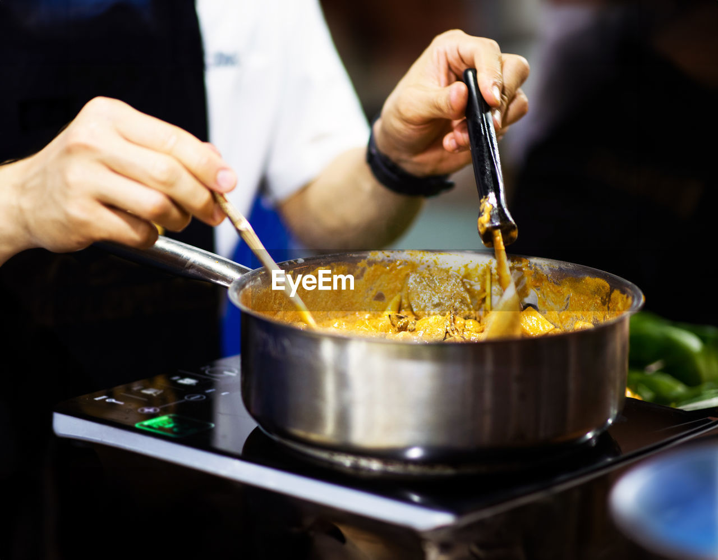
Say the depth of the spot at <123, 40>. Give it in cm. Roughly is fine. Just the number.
97
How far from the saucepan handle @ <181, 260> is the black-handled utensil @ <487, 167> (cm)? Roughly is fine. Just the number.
22
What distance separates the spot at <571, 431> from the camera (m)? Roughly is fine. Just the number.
0.58
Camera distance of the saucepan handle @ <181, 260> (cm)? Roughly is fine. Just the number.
70
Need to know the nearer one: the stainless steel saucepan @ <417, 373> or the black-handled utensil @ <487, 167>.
stainless steel saucepan
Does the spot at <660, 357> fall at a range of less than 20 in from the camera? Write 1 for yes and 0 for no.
0
